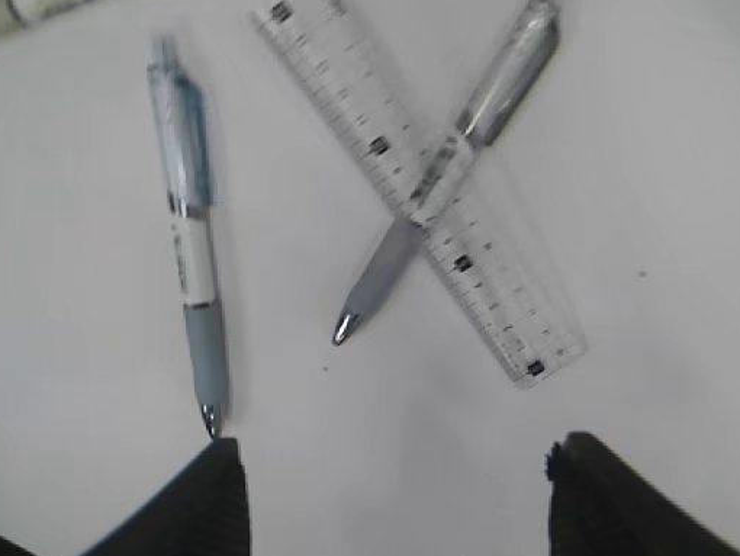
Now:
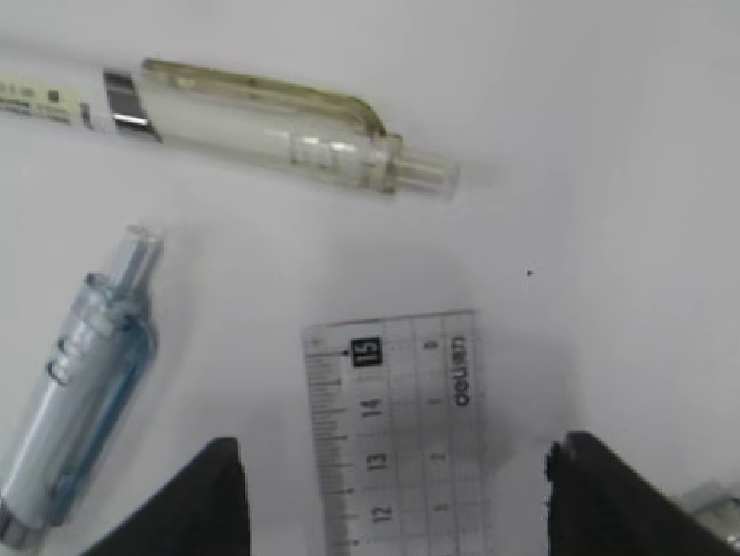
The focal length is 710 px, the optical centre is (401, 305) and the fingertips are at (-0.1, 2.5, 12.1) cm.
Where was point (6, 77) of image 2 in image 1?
out of view
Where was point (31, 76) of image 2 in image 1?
out of view
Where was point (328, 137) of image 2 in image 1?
out of view
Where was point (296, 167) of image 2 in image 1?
out of view
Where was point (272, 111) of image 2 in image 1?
out of view
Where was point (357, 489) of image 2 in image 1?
[323, 86]
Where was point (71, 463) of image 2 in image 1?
[198, 169]
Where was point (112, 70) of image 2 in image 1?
out of view
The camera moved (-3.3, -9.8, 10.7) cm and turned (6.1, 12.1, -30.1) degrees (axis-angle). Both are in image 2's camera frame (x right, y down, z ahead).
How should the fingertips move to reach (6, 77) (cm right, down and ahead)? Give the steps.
In image 1: out of view, so can't triangulate
Estimated depth: about 12.4 cm
Right of the camera = (x - centre x) * depth / focal length = (6 - 401) * 12.4 / 710 = -6.9 cm
Down from the camera = (y - centre y) * depth / focal length = (77 - 305) * 12.4 / 710 = -4.0 cm
From the fingertips = (right, down, depth) - fingertips = (-6.9, -4.0, 12.4) - (-0.1, 2.5, 12.1) = (-6.8, -6.5, 0.3) cm
Between the fingers? no
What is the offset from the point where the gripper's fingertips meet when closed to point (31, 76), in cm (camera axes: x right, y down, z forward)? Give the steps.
In image 1: out of view, so can't triangulate
Estimated depth: about 12.4 cm
Right of the camera = (x - centre x) * depth / focal length = (31 - 401) * 12.4 / 710 = -6.5 cm
Down from the camera = (y - centre y) * depth / focal length = (76 - 305) * 12.4 / 710 = -4.0 cm
From the fingertips = (right, down, depth) - fingertips = (-6.5, -4.0, 12.4) - (-0.1, 2.5, 12.1) = (-6.4, -6.5, 0.3) cm
Between the fingers? no
